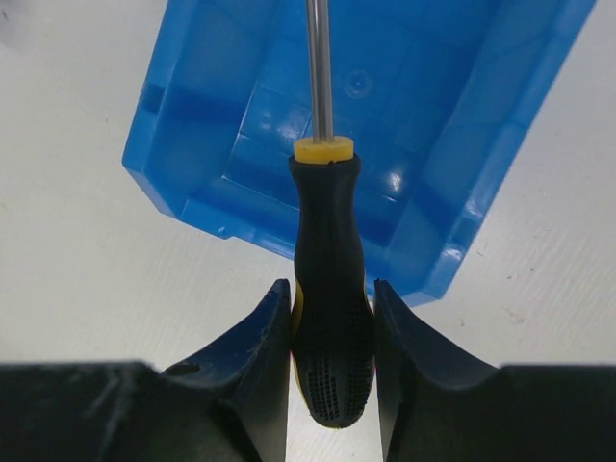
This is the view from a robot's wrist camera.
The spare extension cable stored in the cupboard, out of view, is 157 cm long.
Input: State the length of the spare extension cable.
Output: 157 cm
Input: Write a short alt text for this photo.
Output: A gripper holds a black and yellow screwdriver above a blue bin on a pale surface.
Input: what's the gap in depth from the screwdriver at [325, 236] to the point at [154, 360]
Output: 22 cm
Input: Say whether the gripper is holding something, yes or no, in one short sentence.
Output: Yes, the gripper is holding something.
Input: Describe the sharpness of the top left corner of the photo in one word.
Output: Blurry
